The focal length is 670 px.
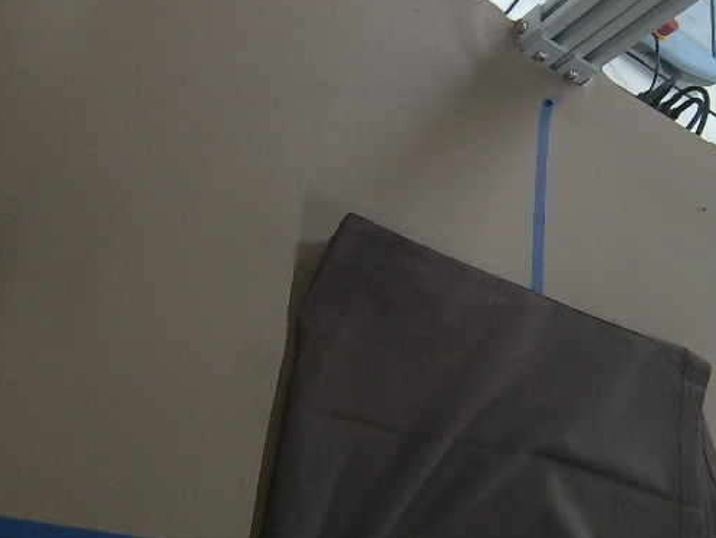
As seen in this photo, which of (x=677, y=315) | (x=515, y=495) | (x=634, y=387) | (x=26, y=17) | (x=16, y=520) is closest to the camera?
(x=16, y=520)

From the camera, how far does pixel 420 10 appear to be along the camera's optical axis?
1.523 ft

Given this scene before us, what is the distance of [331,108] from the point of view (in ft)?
1.32

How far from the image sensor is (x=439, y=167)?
1.411 feet

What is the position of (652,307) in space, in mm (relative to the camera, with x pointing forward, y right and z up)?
(493, 220, -29)

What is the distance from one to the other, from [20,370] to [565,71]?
421 mm

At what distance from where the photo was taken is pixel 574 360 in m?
0.44

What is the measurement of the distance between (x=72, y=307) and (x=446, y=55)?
29.9 centimetres

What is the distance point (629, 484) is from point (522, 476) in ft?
0.29

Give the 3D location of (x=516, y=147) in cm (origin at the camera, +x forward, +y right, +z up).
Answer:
(47.1, 11.3, 8.7)

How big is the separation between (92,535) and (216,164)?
0.600 ft

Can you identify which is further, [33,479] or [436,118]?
[436,118]

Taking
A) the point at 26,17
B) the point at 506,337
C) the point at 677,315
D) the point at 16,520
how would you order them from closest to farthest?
the point at 16,520, the point at 26,17, the point at 506,337, the point at 677,315

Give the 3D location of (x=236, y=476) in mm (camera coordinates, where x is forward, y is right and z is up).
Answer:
(313, -56, -95)

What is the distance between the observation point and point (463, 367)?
15.47 inches

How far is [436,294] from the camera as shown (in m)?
0.40

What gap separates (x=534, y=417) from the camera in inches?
16.02

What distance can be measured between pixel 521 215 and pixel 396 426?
17.8 centimetres

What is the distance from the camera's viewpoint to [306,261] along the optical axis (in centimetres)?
36.4

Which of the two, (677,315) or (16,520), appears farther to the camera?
(677,315)

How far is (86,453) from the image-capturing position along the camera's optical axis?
0.29 metres

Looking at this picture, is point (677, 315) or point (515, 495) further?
point (677, 315)

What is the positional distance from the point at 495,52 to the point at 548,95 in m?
0.06
